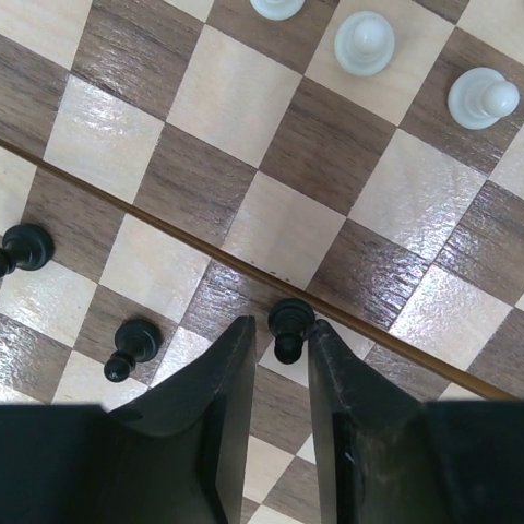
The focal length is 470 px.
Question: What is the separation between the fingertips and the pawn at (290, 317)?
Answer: Approximately 0.5 centimeters.

